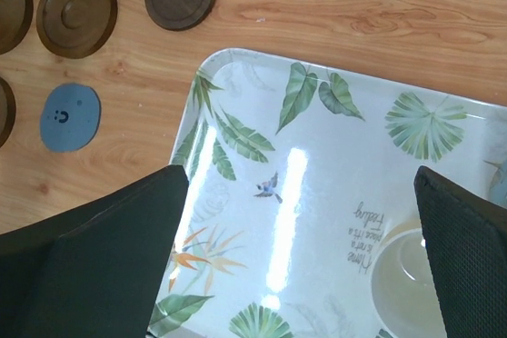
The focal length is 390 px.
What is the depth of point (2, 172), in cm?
48.2
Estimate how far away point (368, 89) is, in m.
0.379
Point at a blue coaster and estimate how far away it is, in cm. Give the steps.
Position in the image: (70, 118)
Endpoints: (70, 84), (70, 151)
Span in pixels = 151 - 84 = 67 px
Physical span ≈ 8.1 cm
Distance = focal length * physical span / span in pixels = 390 * 8.1 / 67 = 47.1 cm
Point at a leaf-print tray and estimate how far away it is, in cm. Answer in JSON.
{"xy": [308, 137], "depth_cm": 39.0}
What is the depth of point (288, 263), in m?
0.381
